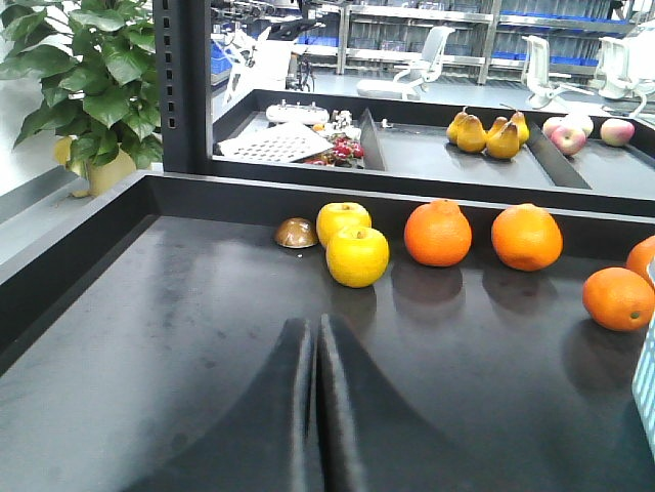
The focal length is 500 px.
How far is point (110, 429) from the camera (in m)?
0.43
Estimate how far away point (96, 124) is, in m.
2.33
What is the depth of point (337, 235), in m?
0.68
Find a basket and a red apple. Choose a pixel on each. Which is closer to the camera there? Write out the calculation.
Basket: at (645, 374), depth ≈ 48.5 cm
Red apple: at (569, 138), depth ≈ 134.6 cm
Comparison: 48.5 < 134.6
Closer: basket
